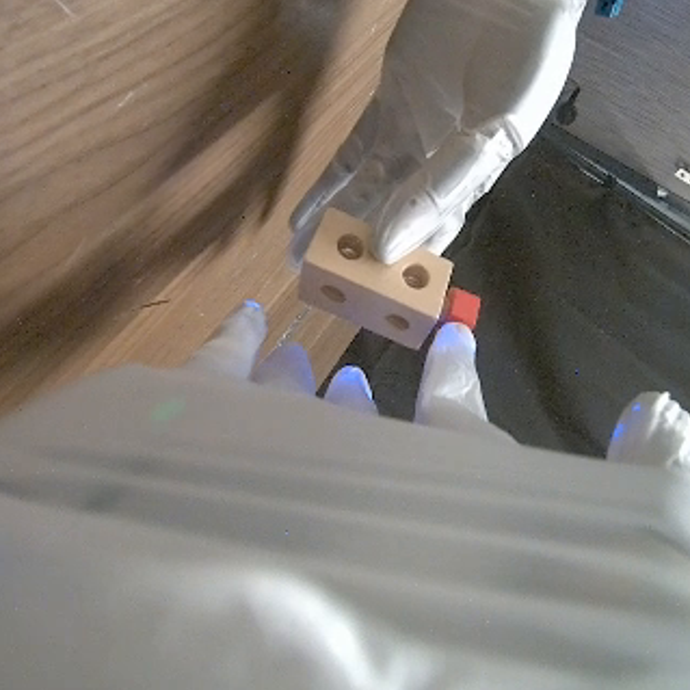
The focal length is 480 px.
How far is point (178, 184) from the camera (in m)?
0.231
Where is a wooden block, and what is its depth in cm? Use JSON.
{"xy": [386, 297], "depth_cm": 22.5}
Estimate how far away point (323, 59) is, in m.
0.290
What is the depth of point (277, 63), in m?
0.253
